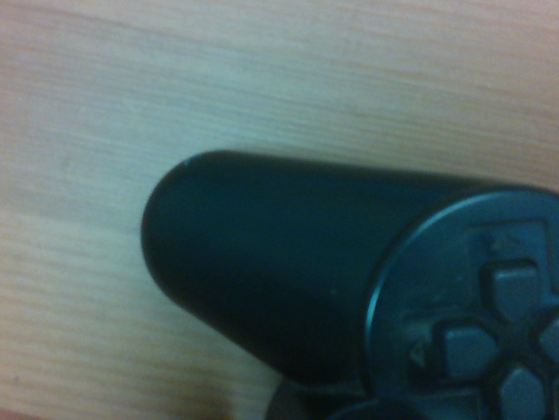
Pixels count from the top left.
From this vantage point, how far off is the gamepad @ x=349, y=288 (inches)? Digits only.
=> 3.8
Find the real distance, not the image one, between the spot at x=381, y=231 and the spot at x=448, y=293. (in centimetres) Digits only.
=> 1.3
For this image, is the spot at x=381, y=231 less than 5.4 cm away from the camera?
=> no
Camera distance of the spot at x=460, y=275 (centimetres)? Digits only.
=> 9.6
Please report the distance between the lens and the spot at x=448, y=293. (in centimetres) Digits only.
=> 9.6
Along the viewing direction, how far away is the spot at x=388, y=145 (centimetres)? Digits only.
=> 14.1
